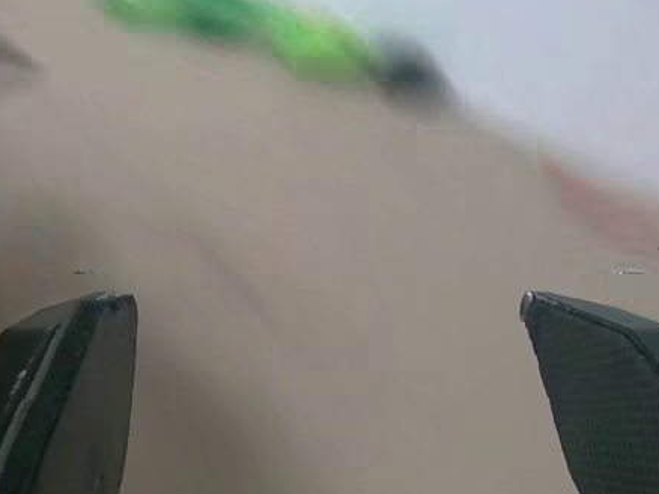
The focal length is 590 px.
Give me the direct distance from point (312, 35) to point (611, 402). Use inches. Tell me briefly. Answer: roughly 23.3 in
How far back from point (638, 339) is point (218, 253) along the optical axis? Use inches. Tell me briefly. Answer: It's 11.7 in farther away.
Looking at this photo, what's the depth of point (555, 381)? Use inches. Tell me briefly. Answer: About 3.8 in.
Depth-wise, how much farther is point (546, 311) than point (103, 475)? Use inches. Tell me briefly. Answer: It's 1.0 in farther away.
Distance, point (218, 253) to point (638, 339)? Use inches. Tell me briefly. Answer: About 12.5 in apart.
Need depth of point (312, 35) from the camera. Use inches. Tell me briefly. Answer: Roughly 24.3 in.
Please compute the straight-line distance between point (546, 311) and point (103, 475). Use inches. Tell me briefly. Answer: About 2.8 in.
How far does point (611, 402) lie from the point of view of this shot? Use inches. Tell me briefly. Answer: It's roughly 3.2 in from the lens.
